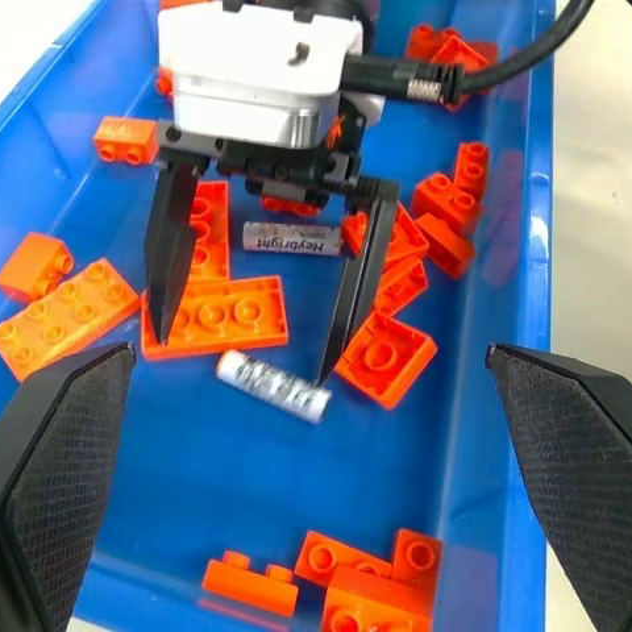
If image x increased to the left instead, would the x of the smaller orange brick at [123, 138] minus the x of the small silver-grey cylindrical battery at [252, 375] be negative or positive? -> positive
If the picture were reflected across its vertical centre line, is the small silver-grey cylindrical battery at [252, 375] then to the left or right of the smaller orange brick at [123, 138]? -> left
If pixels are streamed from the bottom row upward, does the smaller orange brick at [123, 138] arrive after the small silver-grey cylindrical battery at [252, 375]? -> yes
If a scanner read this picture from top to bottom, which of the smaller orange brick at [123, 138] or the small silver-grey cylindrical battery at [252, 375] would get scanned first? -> the smaller orange brick
